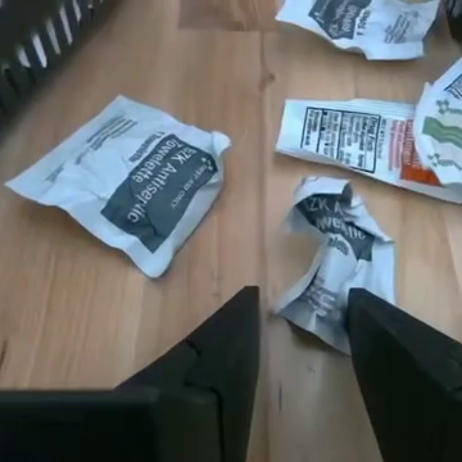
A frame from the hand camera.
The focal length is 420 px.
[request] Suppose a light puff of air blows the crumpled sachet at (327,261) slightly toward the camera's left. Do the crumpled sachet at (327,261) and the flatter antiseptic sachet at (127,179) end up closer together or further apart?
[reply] closer together
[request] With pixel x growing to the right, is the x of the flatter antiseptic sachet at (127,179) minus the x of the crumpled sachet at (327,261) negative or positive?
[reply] negative
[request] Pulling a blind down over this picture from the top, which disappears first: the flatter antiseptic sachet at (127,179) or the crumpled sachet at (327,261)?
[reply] the flatter antiseptic sachet
